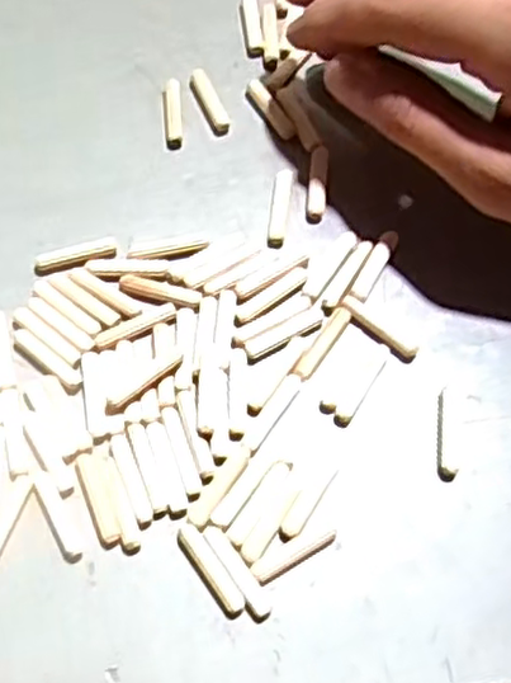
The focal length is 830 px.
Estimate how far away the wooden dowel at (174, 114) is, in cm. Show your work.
Edges: (170, 78), (175, 149)
Actual size ≈ 2.7 cm
Size in the image = √((175 − 170)² + (149 − 78)²) = 71 px
Distance from the camera = focal length × actual size / size in the image = 830 × 2.7 / 71 = 31.6 cm
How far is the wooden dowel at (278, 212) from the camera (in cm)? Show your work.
Edges: (285, 169), (275, 247)
Actual size ≈ 2.9 cm
Size in the image = √((285 − 275)² + (247 − 169)²) = 79 px
Distance from the camera = focal length × actual size / size in the image = 830 × 2.9 / 79 = 30.5 cm
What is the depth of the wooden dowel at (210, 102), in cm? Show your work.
Edges: (193, 70), (226, 134)
Actual size ≈ 2.8 cm
Size in the image = √((226 − 193)² + (134 − 70)²) = 72 px
Distance from the camera = focal length × actual size / size in the image = 830 × 2.8 / 72 = 32.3 cm
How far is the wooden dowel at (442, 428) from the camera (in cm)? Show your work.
Edges: (439, 391), (452, 481)
Actual size ≈ 2.9 cm
Size in the image = √((452 − 439)² + (481 − 391)²) = 91 px
Distance from the camera = focal length × actual size / size in the image = 830 × 2.9 / 91 = 26.5 cm
